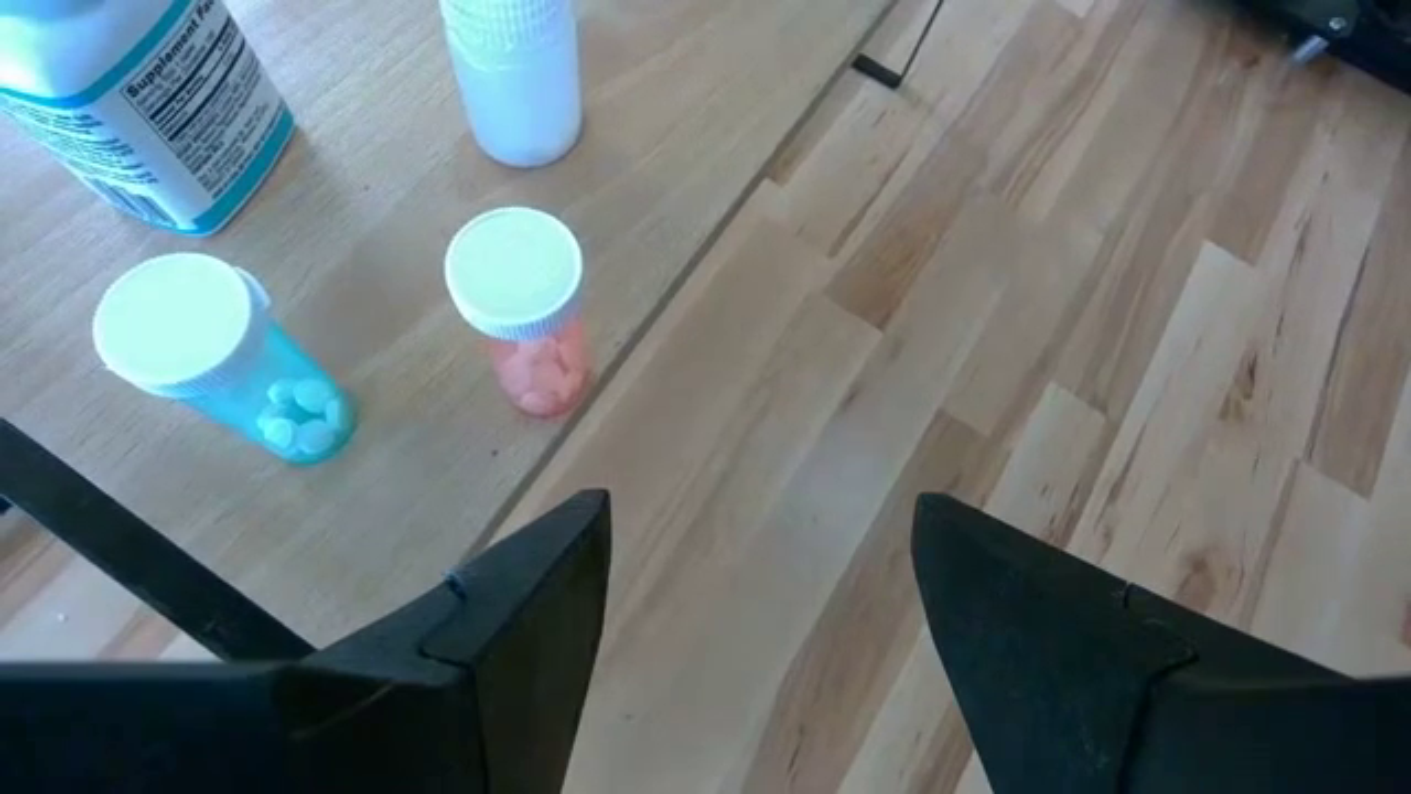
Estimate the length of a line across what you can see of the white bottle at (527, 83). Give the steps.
Physical size ≈ 3.3 cm
Opposite edges: (457, 83), (580, 83)
Size in the image = 580 − 457 = 123 px
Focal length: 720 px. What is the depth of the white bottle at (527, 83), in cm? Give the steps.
Depth = focal length × physical size / size in the image = 720 × 3.3 / 123 = 19.3 cm
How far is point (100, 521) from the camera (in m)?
0.173
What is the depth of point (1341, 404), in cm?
39.6
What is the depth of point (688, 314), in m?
0.373
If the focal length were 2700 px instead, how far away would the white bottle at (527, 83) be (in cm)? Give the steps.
Depth = focal length × physical size / size in the image = 2700 × 3.3 / 123 = 72.4 cm
